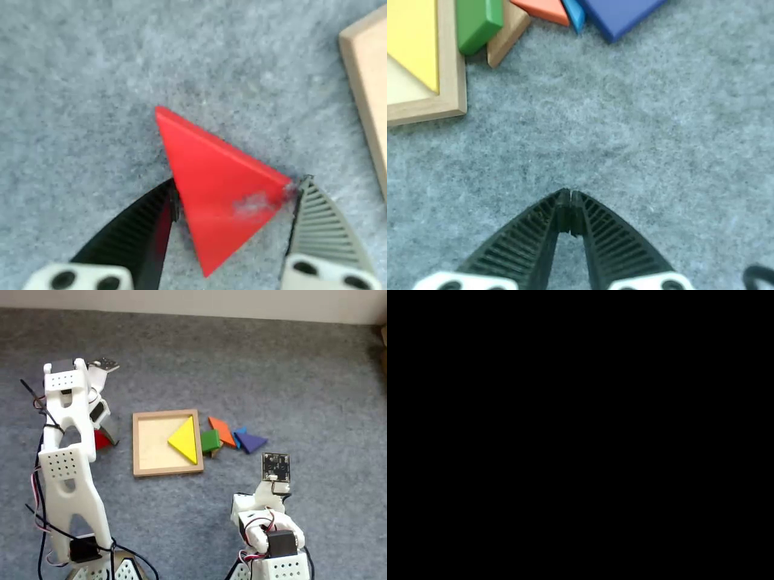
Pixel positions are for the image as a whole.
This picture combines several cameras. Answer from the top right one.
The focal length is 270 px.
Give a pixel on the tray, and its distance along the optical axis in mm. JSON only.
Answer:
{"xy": [450, 72], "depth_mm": 148}

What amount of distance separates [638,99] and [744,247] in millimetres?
87

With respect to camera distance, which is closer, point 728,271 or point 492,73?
point 728,271

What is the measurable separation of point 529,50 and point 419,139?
0.080 m

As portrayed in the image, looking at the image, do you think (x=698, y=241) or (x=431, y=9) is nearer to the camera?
(x=698, y=241)

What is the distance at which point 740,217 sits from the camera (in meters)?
0.130

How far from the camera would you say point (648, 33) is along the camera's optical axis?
0.148 metres

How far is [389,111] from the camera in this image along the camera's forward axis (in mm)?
148

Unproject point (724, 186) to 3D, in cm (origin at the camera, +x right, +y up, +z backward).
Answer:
(6.6, -2.0, -13.3)

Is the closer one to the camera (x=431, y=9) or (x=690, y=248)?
(x=690, y=248)

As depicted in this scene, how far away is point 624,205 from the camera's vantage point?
0.447 ft

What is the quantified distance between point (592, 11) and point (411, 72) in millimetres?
102

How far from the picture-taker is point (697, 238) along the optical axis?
0.130 meters

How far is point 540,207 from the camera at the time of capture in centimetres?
11.1

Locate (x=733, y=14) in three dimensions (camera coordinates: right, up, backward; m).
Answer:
(0.077, 0.069, -0.144)

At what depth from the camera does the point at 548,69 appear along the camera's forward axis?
15.1 centimetres

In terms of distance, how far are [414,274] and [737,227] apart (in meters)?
0.164

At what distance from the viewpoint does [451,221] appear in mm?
144
